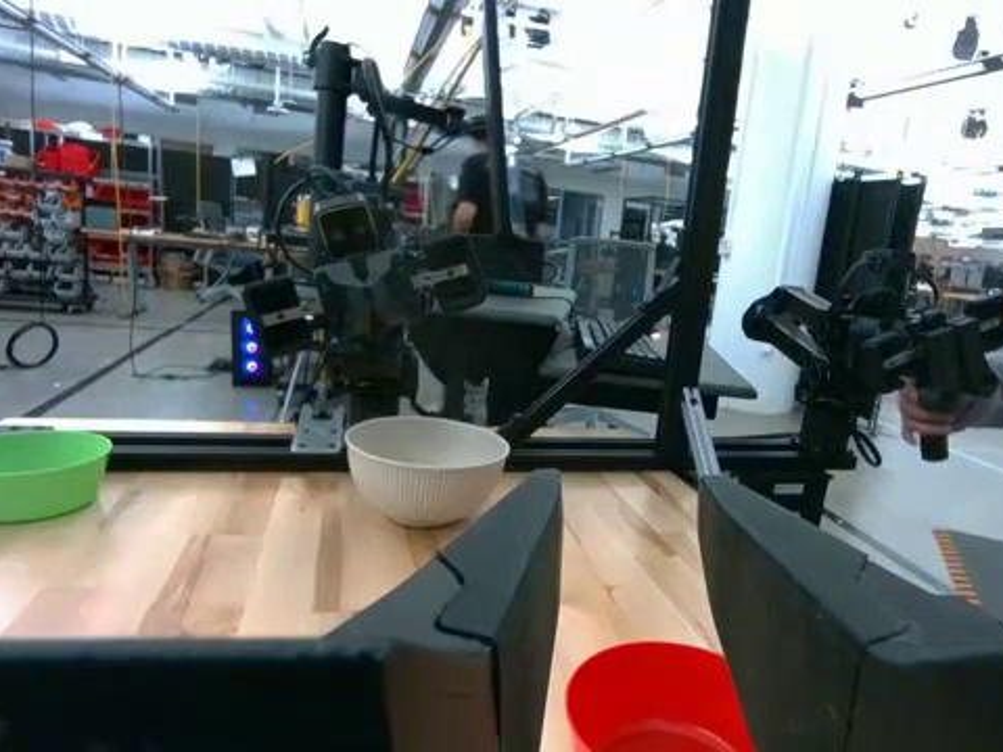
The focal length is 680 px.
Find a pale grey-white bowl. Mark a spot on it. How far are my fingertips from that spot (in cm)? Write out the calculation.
Where the fingertips would meet: at (633, 501), depth ≈ 11.0 cm
Pale grey-white bowl: at (450, 481), depth ≈ 58.5 cm
Ahead = object depth - fingertip depth = 58.5 - 11.0 = 47.5 cm
Right of the fingertips ≈ -11.4 cm
Down from the fingertips ≈ 6.6 cm
Distance = sqrt(ahead^2 + right^2 + down^2) = sqrt(47.5^2 + (-11.4)^2 + 6.6^2) = 49.3 cm
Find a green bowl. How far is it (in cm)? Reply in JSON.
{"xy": [17, 477], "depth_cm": 52.9}
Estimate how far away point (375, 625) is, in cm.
6.0
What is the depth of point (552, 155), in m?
4.51
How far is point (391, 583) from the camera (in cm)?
51.9
